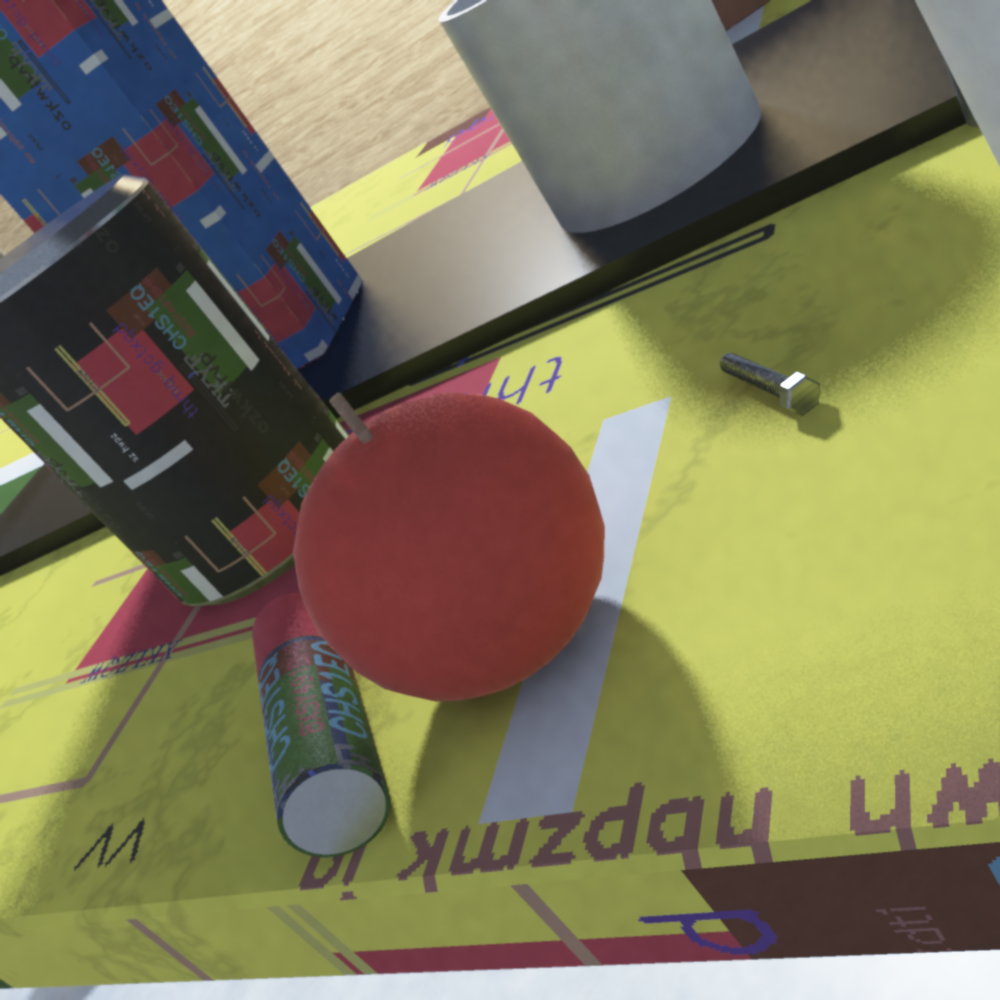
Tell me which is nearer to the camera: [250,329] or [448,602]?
[448,602]

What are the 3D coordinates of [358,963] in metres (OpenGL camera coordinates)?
(-0.028, -0.093, -0.212)

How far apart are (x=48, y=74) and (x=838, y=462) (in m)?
0.311

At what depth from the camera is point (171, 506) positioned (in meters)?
0.293

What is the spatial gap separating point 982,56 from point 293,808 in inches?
6.25

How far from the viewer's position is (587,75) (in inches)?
12.81

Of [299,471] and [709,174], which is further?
[709,174]

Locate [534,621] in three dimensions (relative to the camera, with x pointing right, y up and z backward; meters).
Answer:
(0.006, -0.021, -0.187)

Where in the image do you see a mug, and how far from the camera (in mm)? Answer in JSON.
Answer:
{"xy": [607, 97], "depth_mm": 328}

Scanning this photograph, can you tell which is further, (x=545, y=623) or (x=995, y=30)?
(x=545, y=623)

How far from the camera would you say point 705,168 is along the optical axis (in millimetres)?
343

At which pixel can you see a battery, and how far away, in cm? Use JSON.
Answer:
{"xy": [316, 736], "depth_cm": 20.0}

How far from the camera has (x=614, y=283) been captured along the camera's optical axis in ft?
1.104

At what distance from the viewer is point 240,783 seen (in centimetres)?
24.0

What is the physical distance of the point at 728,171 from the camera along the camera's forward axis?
33.6 cm

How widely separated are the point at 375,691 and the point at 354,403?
16.6 cm

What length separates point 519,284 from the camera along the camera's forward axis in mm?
363

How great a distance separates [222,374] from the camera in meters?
0.290

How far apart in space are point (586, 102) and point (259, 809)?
0.230m
